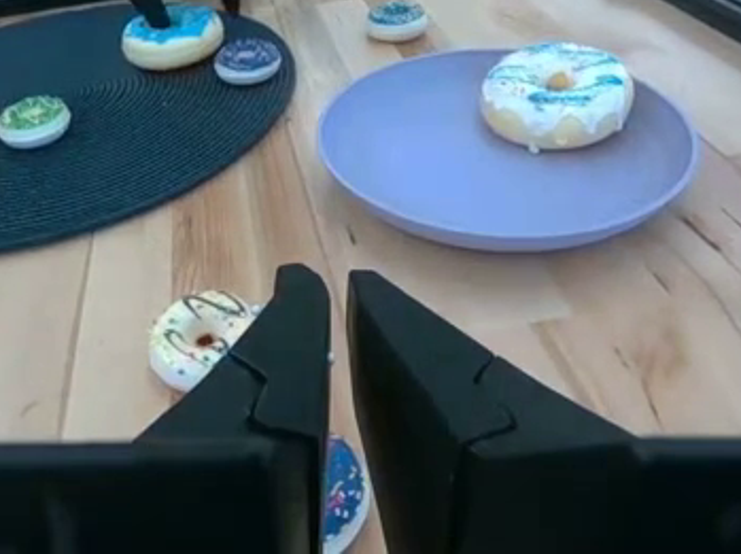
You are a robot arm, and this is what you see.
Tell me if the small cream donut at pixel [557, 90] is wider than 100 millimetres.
no
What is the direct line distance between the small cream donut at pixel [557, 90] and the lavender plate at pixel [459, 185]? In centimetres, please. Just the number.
8.0
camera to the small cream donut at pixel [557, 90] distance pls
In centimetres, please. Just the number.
38.4
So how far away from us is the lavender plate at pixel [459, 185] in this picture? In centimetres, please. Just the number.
37.0
